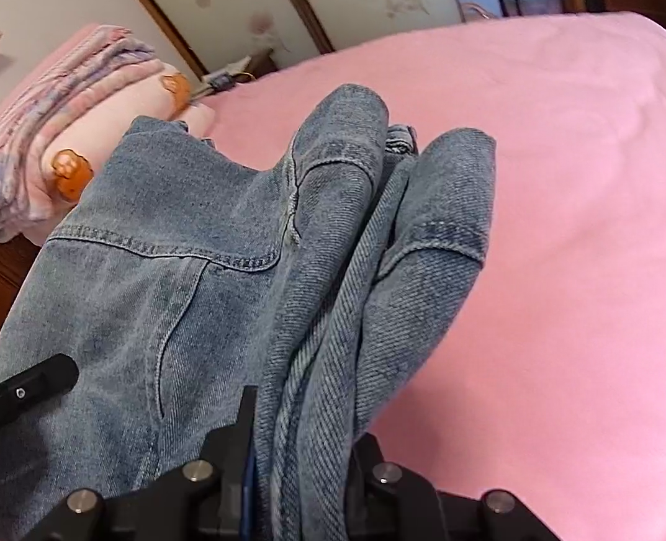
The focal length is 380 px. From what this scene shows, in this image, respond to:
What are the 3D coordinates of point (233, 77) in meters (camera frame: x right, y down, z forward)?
(-0.449, -0.931, 1.608)

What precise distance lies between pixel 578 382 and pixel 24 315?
0.46 m

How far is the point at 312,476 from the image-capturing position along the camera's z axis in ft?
0.27

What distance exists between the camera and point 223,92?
1.41 meters

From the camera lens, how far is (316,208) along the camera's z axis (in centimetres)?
12.8

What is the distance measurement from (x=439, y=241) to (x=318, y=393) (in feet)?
0.17

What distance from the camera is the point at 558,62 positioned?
2.214ft

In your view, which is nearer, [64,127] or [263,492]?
[263,492]

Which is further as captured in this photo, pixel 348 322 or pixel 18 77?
pixel 18 77

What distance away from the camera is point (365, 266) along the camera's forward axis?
113 millimetres

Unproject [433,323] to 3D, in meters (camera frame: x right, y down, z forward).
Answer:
(0.028, 0.014, 0.102)

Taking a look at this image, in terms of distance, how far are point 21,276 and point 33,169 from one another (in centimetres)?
50.3

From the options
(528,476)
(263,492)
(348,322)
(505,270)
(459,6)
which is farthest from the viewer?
(459,6)

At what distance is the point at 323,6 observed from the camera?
5.120ft

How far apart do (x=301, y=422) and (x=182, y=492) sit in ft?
0.13

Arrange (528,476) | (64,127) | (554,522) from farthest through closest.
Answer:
(64,127)
(528,476)
(554,522)

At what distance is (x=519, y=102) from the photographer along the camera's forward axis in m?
0.64

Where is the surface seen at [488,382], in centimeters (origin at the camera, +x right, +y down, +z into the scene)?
(16.6, 11.4, 36.7)

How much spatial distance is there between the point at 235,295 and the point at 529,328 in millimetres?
354

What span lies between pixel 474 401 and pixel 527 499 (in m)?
0.12

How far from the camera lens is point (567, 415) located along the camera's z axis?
306 mm

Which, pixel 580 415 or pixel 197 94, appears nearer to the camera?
pixel 580 415

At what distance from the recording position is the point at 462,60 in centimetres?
82.0
